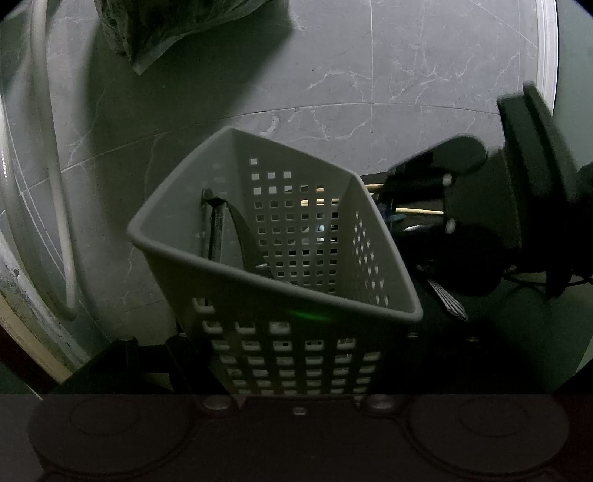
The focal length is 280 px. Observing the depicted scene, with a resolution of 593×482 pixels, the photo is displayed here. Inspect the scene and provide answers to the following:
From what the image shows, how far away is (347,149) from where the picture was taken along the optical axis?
47.0 centimetres

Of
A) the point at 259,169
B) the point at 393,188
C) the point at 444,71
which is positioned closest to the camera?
the point at 259,169

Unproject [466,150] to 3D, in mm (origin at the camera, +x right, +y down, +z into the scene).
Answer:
(125, -79, 171)

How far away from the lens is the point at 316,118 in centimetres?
41.3

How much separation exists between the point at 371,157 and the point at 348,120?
0.095 m

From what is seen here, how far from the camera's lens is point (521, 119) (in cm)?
10.0

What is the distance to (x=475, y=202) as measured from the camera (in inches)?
6.07

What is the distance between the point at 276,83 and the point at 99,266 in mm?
420

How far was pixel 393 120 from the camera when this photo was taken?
467 mm

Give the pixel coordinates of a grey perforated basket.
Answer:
[274, 283]

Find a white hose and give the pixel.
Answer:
(55, 185)

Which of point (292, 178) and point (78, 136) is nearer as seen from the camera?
point (292, 178)

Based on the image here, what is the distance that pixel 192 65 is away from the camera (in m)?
0.292

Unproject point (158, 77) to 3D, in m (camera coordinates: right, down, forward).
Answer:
(-0.190, -0.238, 0.281)

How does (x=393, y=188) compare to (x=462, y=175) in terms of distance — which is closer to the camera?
(x=462, y=175)

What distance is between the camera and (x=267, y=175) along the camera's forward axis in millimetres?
155

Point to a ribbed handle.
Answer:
(447, 302)

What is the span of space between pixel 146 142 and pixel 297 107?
233mm

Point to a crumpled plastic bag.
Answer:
(166, 29)

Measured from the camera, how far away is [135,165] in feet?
1.112

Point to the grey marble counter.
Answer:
(333, 92)

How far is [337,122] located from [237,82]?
0.182 m
